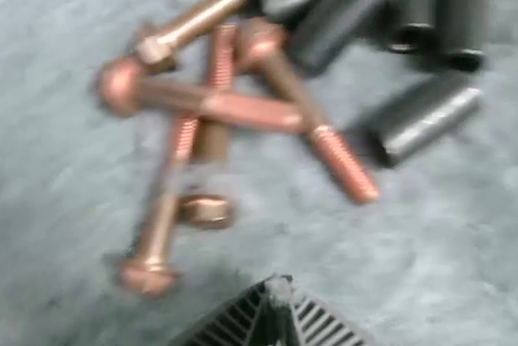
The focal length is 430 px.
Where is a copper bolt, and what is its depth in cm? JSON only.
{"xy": [158, 45], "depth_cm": 14.7}
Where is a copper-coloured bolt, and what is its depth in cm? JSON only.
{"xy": [124, 88], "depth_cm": 14.2}
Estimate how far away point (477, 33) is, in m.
0.139
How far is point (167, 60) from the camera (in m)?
0.147
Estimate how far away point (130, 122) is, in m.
0.146
